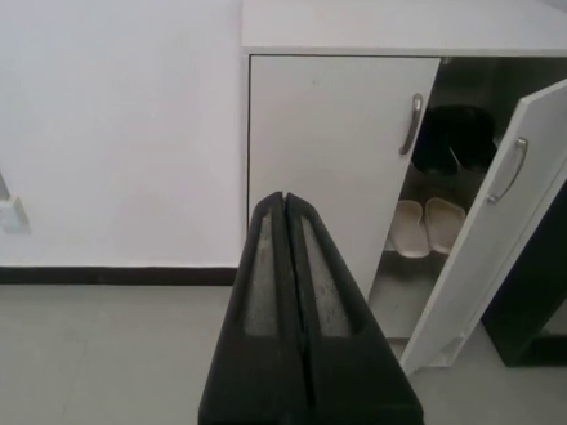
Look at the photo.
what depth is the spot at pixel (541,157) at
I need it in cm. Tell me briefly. Depth: 60.0 centimeters.
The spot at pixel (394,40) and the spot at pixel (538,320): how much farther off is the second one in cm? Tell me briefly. 39.5 centimeters.
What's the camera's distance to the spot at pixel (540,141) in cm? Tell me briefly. It's roughly 56.4 centimeters from the lens.
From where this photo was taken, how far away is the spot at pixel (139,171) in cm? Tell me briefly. Its depth is about 92.1 centimeters.
